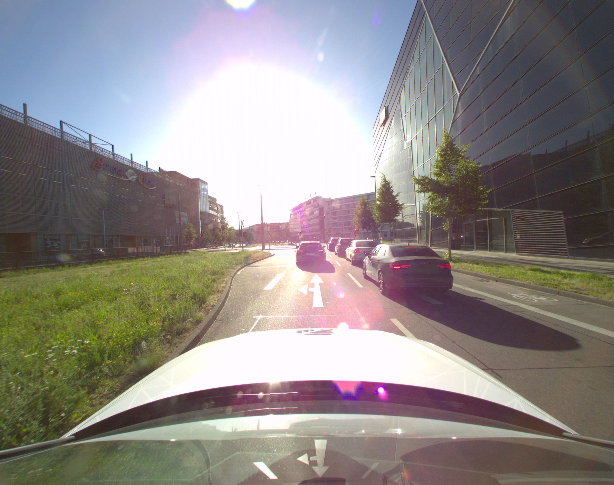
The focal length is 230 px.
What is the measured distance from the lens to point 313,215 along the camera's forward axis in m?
41.8

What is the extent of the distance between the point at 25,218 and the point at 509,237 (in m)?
63.3

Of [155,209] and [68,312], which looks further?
[155,209]

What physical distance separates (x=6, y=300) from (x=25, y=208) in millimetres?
49070

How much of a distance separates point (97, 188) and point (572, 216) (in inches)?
2744

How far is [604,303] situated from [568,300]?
0.52m

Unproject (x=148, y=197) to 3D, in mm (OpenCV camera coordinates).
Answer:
(-45059, -11921, 63714)

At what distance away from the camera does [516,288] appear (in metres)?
6.50

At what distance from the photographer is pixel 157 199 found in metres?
69.1

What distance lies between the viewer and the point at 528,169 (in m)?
12.5

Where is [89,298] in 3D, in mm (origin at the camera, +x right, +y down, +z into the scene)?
(-5349, 1363, 5534)

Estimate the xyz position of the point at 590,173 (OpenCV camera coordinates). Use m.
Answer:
(11.81, -2.84, 9.72)

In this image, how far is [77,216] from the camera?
44.4 m

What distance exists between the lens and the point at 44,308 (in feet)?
17.2

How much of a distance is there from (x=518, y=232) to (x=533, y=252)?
1.45 m

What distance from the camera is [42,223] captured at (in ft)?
128

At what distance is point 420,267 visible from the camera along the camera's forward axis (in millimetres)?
5676

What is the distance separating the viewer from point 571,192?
1050 cm

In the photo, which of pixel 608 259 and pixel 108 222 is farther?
pixel 108 222

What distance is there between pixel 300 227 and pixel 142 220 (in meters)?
48.1

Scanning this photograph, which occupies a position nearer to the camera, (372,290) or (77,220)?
(372,290)

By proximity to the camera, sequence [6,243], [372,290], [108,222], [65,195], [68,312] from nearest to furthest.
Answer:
[68,312], [372,290], [6,243], [65,195], [108,222]

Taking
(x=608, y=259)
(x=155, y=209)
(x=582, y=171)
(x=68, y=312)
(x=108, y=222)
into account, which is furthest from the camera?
(x=155, y=209)
